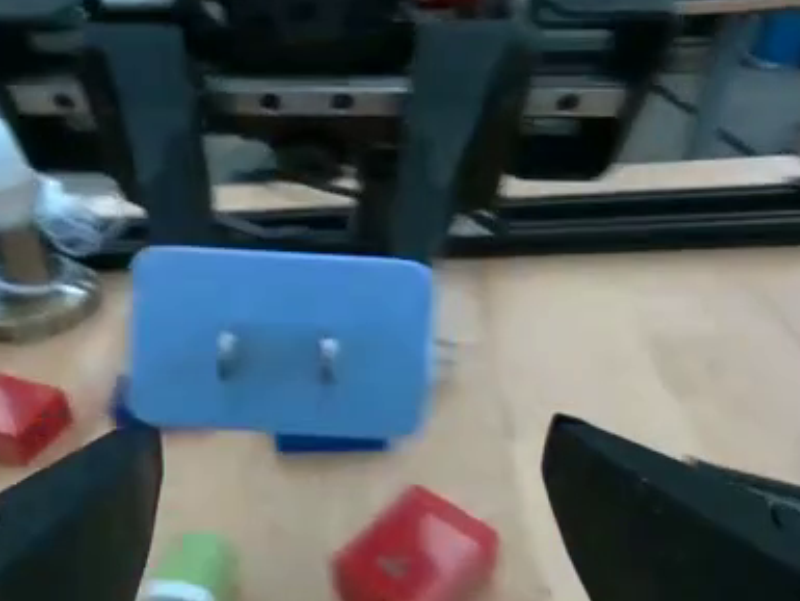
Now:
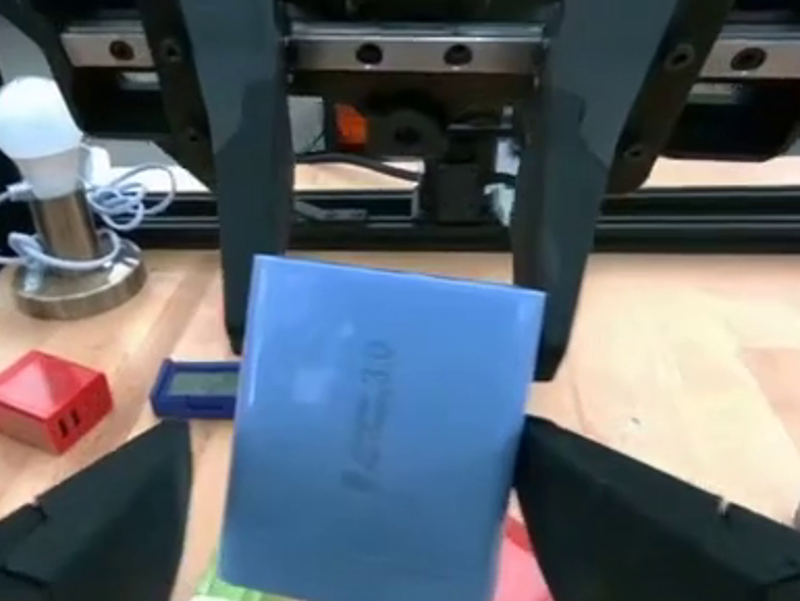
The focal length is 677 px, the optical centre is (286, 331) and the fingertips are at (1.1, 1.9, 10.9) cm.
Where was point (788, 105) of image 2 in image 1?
[604, 136]
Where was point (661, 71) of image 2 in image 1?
[489, 116]
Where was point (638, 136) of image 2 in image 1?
[478, 166]
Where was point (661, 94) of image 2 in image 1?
[492, 133]
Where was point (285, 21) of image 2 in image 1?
[198, 79]
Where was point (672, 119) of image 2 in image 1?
[506, 151]
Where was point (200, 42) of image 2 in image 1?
[127, 98]
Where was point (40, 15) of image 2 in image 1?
out of view
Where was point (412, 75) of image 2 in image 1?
[308, 118]
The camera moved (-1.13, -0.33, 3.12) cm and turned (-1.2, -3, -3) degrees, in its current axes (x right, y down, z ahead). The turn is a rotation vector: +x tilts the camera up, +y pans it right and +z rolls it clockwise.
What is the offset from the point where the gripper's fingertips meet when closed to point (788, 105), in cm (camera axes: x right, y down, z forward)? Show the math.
Same point in image 1: (604, 136)
Lens distortion: small
Corrected for the turn = (604, 136) rotated by (1.2, 3, 3) degrees = (661, 133)
Parallax in x = 661 - 788 = -127 px
Pixels from centre = 661 - 286 = 375 px
Depth = (focal length * move right - pixels from centre * move ahead) / parallax = (677 * (-1.13) - 375 * 3.12) / (-127) = (-765.01 - 1170) / (-127) = -1935.01 / (-127) = 15.2 cm
Right of the camera: about 11.4 cm
Down from the camera: about -5.2 cm
Offset = (right, down, depth) - fingertips = (11.4, -5.2, 15.2) - (1.1, 1.9, 10.9) = (10.3, -7.1, 4.3) cm
Between the fingers? no
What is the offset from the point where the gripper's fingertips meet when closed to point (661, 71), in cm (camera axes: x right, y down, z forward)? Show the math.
Same point in image 1: (489, 116)
Lens distortion: small
Corrected for the turn = (489, 116) rotated by (1.2, 3, 3) degrees = (542, 108)
Parallax in x = 542 - 661 = -119 px
Pixels from centre = 542 - 286 = 256 px
Depth = (focal length * move right - pixels from centre * move ahead) / parallax = (677 * (-1.13) - 256 * 3.12) / (-119) = (-765.01 - 798.72) / (-119) = -1563.73 / (-119) = 13.1 cm
Right of the camera: about 7.4 cm
Down from the camera: about -5.1 cm
Offset = (right, down, depth) - fingertips = (7.4, -5.1, 13.1) - (1.1, 1.9, 10.9) = (6.3, -7.0, 2.2) cm
Between the fingers? no
